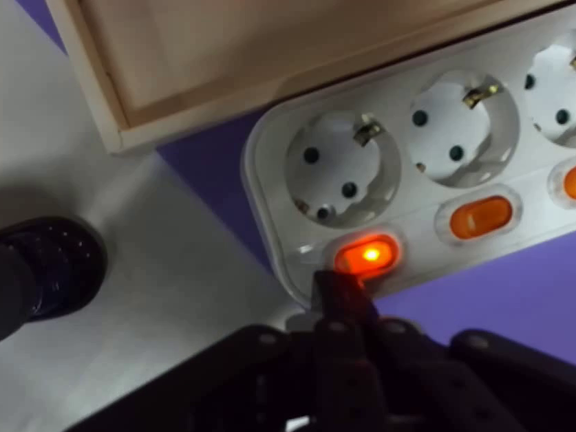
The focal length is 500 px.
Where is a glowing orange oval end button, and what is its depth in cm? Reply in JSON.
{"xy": [371, 253], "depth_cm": 17.1}
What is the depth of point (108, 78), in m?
0.188
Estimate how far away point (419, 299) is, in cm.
21.5
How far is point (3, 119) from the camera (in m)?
0.196
